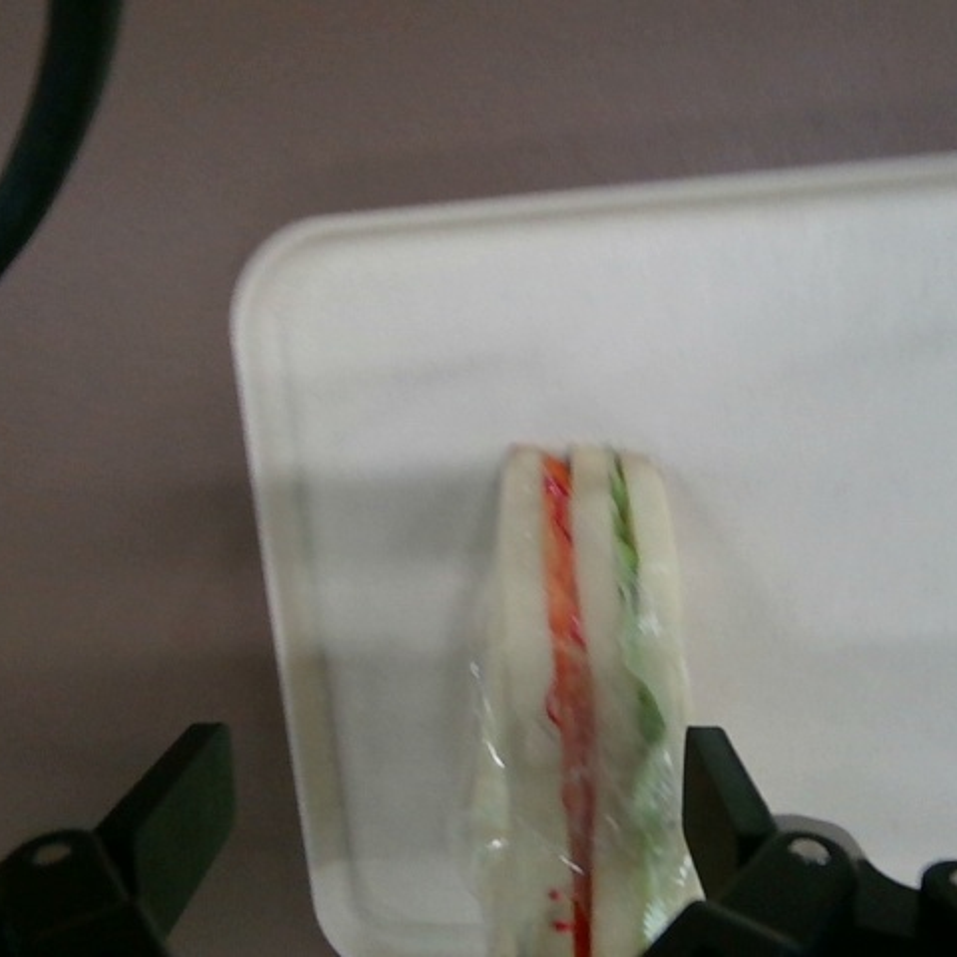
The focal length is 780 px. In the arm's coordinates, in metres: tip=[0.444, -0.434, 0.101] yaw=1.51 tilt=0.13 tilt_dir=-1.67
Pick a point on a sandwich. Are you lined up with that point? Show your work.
Sandwich: pixel (589, 696)
Spot straight below the gripper: (486, 681)
Gap right in the image ≈ 0.025 m
Gap up in the image ≈ 0.000 m
Image right, in the arm's axes = (cos(yaw), sin(yaw)) = (cos(1.51), sin(1.51)) = (0.061, 0.998)
Image up, in the arm's axes = (-sin(yaw), cos(yaw)) = (-0.998, 0.061)
Move = gap right · image right + gap up · image up = 0.025 · (0.061, 0.998) + 0.000 · (-0.998, 0.061) = (0.002, 0.025) m
Goal = tip + move = (0.444, -0.434) + (0.002, 0.025) = (0.446, -0.409) m
Length of the move = √(0.002² + 0.025²) = 0.025 m
Lined up (within 0.02 m)? 0.025 ≥ 0.02, so no
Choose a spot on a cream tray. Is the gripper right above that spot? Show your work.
Cream tray: pixel (874, 379)
Spot straight below the gripper: (486, 681)
Gap right in the image ≈ 0.107 m
Gap up in the image ≈ 0.072 m
Image right, in the arm's axes = (cos(yaw), sin(yaw)) = (cos(1.51), sin(1.51)) = (0.061, 0.998)
Image up, in the arm's axes = (-sin(yaw), cos(yaw)) = (-0.998, 0.061)
Move = gap right · image right + gap up · image up = 0.107 · (0.061, 0.998) + 0.072 · (-0.998, 0.061) = (-0.065, 0.111) m
Goal = tip + move = (0.444, -0.434) + (-0.065, 0.111) = (0.379, -0.323) m
Length of the move = √((-0.065)² + 0.111²) = 0.129 m
Lined up (within 0.02 m)? 0.129 ≥ 0.02, so no
